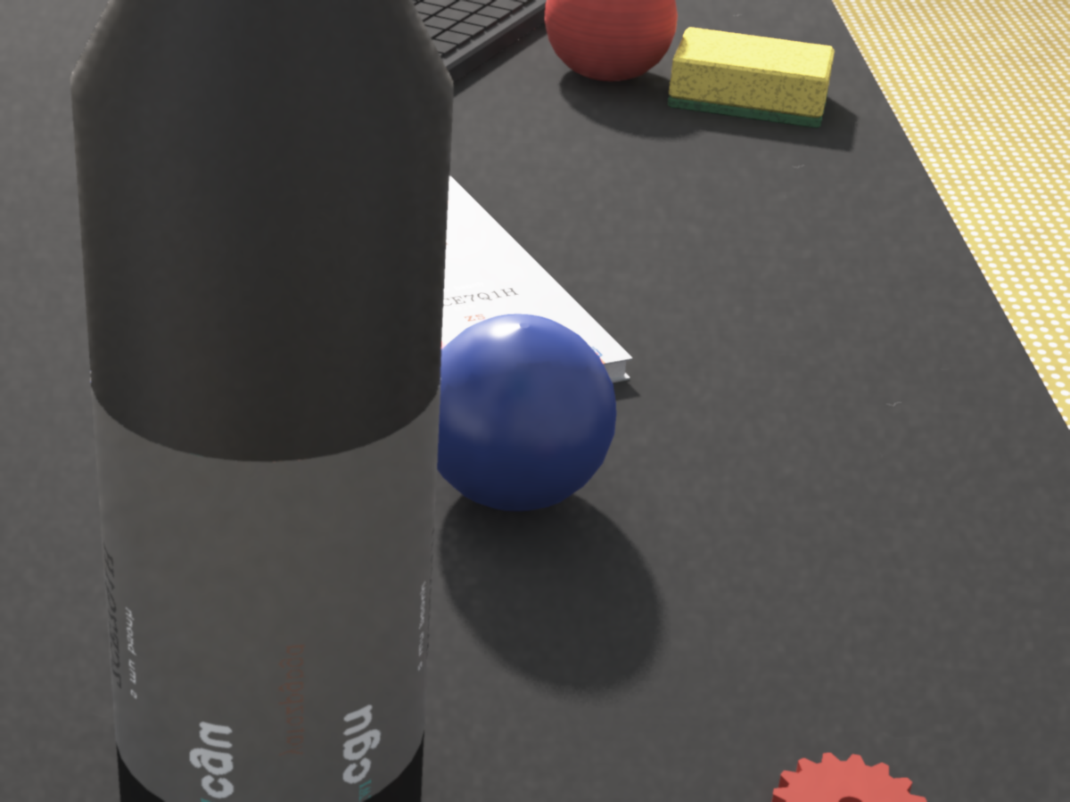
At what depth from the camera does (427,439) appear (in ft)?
1.480

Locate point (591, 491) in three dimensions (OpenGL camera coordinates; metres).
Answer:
(0.022, -0.035, -0.699)

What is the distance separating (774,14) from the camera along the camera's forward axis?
1.218 meters

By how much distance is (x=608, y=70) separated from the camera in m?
1.060

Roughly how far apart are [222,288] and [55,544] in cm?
28.1

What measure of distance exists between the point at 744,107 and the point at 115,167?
700 mm

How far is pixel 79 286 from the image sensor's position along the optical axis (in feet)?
2.678

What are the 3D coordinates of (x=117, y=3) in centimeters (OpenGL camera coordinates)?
(-9.2, 8.8, -39.5)

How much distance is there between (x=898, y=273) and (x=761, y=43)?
0.802 feet

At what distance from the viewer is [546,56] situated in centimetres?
111.7

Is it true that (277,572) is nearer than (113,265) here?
No

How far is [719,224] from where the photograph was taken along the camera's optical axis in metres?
0.920

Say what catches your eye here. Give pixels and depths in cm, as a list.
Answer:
- sponge (751, 77): 103.6 cm

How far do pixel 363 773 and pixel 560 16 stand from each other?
0.660 m

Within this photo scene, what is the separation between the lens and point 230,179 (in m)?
0.382

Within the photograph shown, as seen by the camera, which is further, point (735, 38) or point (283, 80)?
point (735, 38)

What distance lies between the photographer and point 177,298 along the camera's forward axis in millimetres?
400
